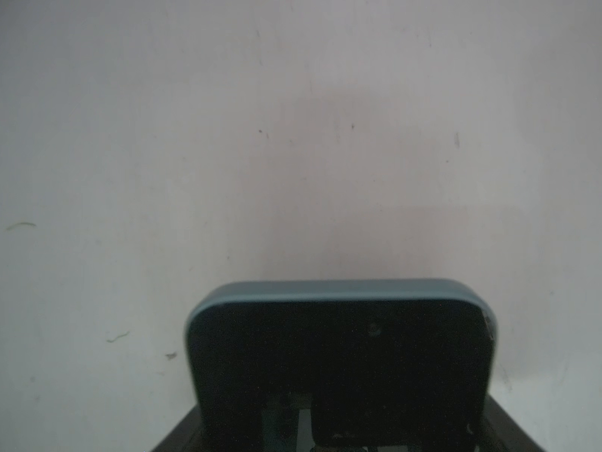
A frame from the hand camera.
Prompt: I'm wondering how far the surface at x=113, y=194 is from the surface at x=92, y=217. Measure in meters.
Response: roughly 0.011 m

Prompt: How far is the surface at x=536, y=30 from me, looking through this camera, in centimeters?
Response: roughly 8.5 cm

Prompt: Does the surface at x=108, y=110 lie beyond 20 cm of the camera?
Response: no

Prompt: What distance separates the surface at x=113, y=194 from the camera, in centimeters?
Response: roughly 10.1 cm

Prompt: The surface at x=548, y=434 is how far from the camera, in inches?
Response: roughly 3.3 in

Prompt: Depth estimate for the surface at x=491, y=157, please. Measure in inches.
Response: roughly 3.4 in

